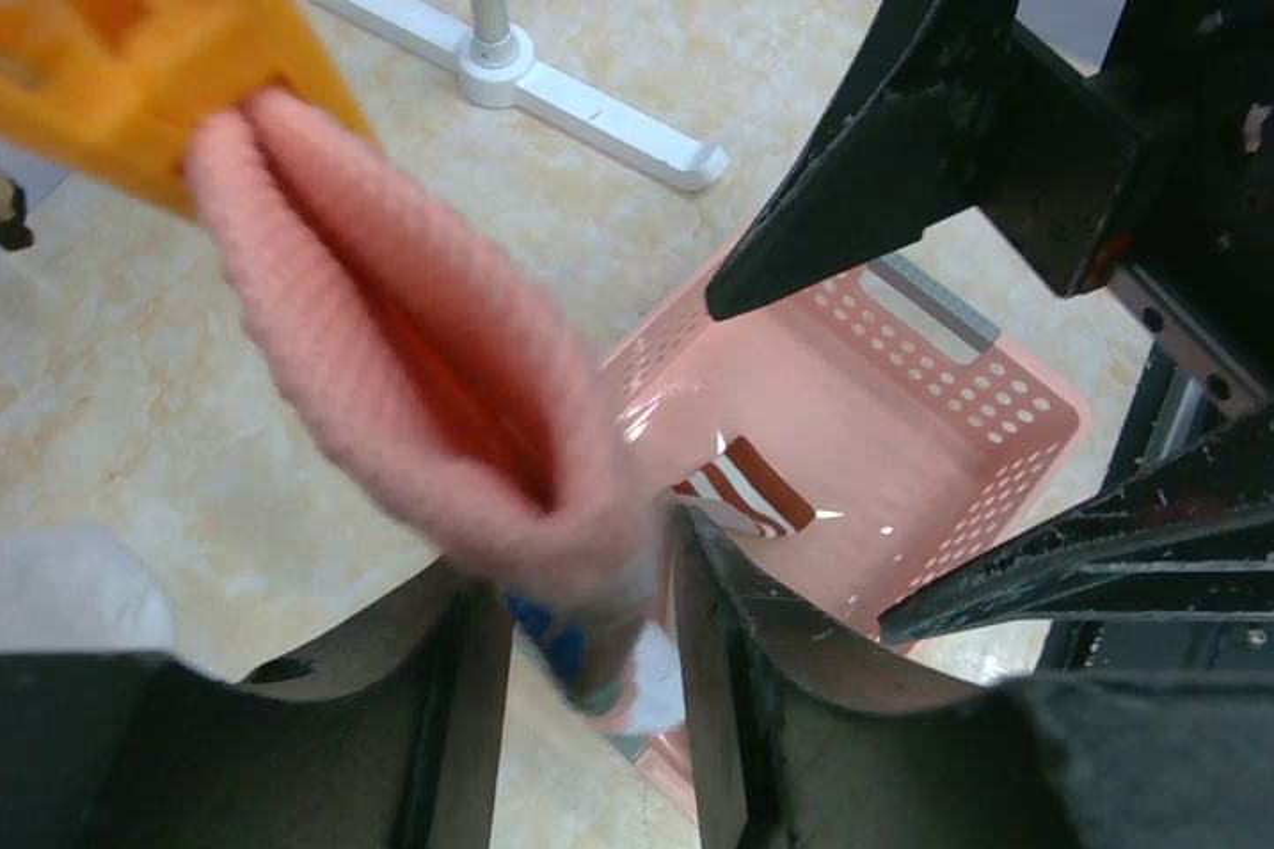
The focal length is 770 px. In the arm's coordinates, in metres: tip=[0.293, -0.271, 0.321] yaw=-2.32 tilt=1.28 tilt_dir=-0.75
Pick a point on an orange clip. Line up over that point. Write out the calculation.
Orange clip: pixel (91, 79)
Going straight down, the gripper lands at: (593, 526)
Offset right in the picture ≈ -0.052 m
Offset up in the picture ≈ 0.022 m
Picture right, in the arm's axes = (cos(yaw), sin(yaw)) = (cos(-2.32), sin(-2.32)) = (-0.681, -0.732)
Picture up, in the arm's axes = (-sin(yaw), cos(yaw)) = (0.732, -0.681)
Move = offset right × picture right + offset up × picture up = -0.052 × (-0.681, -0.732) + 0.022 × (0.732, -0.681) = (0.052, 0.023) m
New position = tip + move = (0.293, -0.271) + (0.052, 0.023) = (0.345, -0.248) m
Length of the move = √(0.052² + 0.023²) = 0.057 m
Lined up before moving (within 0.02 m)? 0.057 ≥ 0.02, so no
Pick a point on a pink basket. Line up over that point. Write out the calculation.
Pink basket: pixel (917, 439)
Going straight down, the gripper lands at: (593, 526)
Offset right in the picture ≈ 0.200 m
Offset up in the picture ≈ 0.141 m
Picture right, in the arm's axes = (cos(yaw), sin(yaw)) = (cos(-2.32), sin(-2.32)) = (-0.681, -0.732)
Picture up, in the arm's axes = (-sin(yaw), cos(yaw)) = (0.732, -0.681)
Move = offset right × picture right + offset up × picture up = 0.200 × (-0.681, -0.732) + 0.141 × (0.732, -0.681) = (-0.033, -0.242) m
New position = tip + move = (0.293, -0.271) + (-0.033, -0.242) = (0.260, -0.513) m
Length of the move = √((-0.033)² + (-0.242)²) = 0.244 m
Lined up before moving (within 0.02 m)? 0.244 ≥ 0.02, so no
